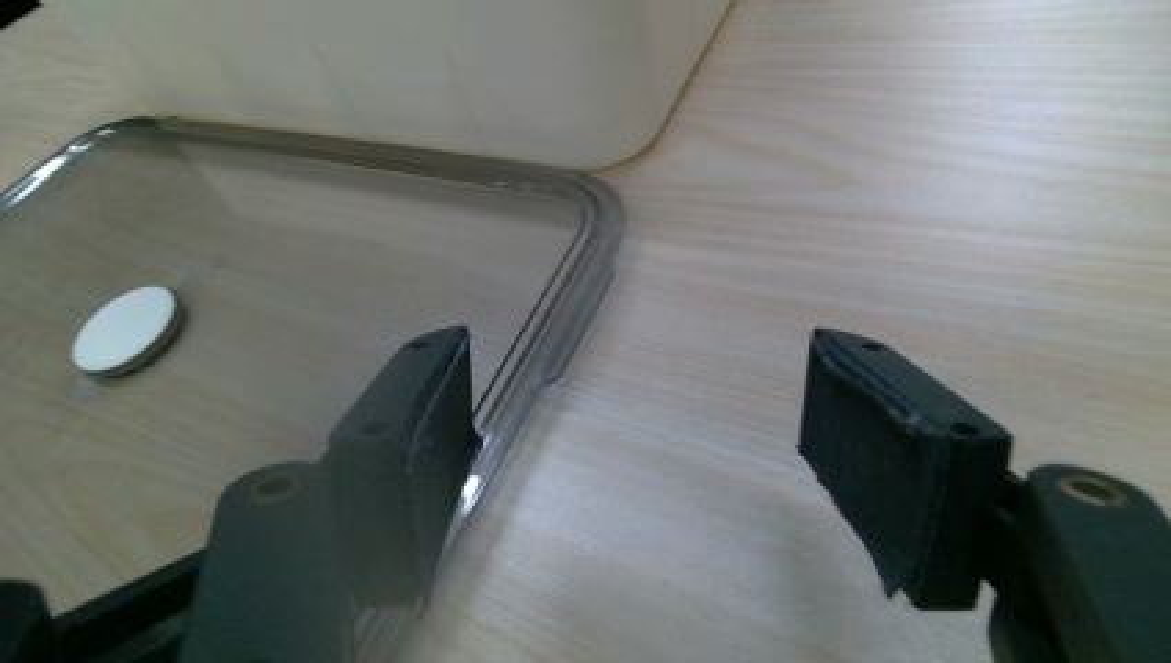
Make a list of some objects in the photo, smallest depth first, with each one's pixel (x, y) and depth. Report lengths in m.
1. white plastic bin: [584, 84], 0.177 m
2. white round disc: [136, 324], 0.199 m
3. clear plastic tray: [299, 266], 0.210 m

